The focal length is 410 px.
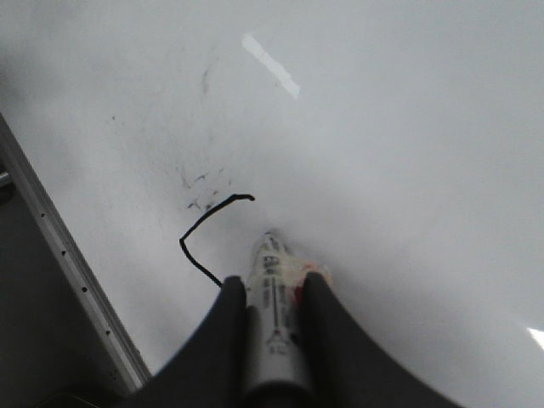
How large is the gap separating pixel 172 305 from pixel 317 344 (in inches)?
6.56

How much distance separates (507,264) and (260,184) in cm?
10.9

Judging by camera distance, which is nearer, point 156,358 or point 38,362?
point 156,358

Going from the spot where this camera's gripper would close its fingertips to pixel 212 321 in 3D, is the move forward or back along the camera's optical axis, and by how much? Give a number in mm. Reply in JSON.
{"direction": "back", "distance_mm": 29}

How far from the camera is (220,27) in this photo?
211 mm

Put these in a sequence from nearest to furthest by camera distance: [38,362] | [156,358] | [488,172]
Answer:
1. [488,172]
2. [156,358]
3. [38,362]

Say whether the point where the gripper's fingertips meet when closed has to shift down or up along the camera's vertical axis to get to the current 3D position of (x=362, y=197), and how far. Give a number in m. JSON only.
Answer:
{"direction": "up", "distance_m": 0.031}

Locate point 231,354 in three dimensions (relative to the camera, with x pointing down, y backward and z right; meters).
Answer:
(0.029, -0.077, -0.008)

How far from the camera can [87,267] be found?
0.269 meters

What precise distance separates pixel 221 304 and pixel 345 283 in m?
0.098

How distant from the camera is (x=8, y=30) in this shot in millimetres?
309

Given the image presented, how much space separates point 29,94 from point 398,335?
0.287m

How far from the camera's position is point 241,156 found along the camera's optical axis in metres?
0.208

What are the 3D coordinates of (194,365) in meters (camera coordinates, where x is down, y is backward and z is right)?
(0.030, -0.073, -0.014)

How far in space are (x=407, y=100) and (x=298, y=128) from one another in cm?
4.9

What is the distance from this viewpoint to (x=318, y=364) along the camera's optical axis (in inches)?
3.24

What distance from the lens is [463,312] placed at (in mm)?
160

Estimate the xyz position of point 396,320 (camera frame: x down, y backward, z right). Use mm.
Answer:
(52, -172, 50)

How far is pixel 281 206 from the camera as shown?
7.77 inches

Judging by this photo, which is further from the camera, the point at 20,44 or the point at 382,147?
the point at 20,44

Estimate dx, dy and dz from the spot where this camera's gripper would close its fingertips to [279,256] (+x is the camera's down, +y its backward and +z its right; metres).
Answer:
(-0.009, -0.038, 0.001)

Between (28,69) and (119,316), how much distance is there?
18.6 cm

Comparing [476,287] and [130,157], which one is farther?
[130,157]

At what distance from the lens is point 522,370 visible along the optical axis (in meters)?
0.151

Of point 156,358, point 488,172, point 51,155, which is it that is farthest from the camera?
point 51,155

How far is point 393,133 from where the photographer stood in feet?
0.560

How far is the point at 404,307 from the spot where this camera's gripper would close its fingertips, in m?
0.076
